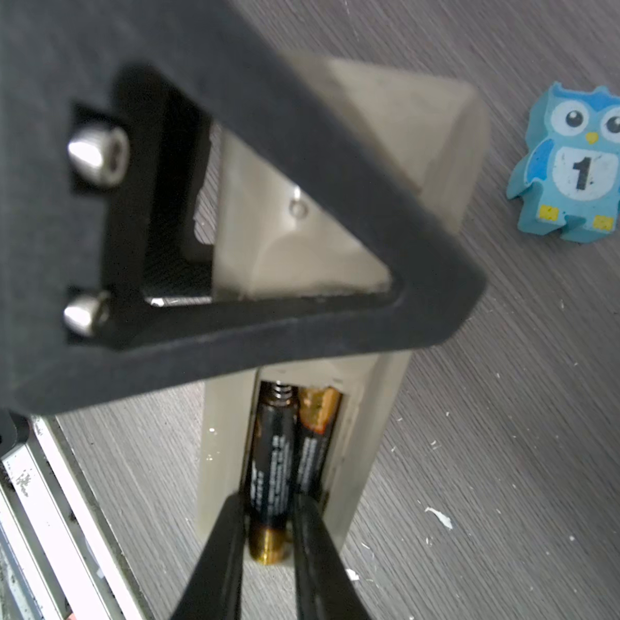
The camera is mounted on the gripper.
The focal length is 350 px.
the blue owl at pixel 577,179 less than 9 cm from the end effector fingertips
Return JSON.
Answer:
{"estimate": false}
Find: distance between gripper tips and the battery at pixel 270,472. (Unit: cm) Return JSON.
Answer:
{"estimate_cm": 1.5}
